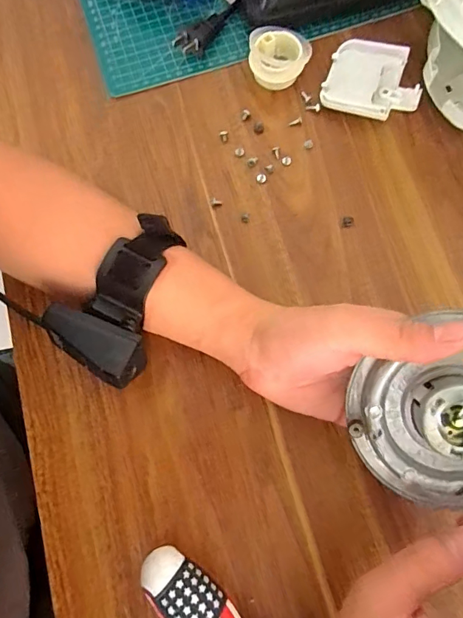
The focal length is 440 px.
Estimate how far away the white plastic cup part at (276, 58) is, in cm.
38.5
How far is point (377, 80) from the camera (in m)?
0.374
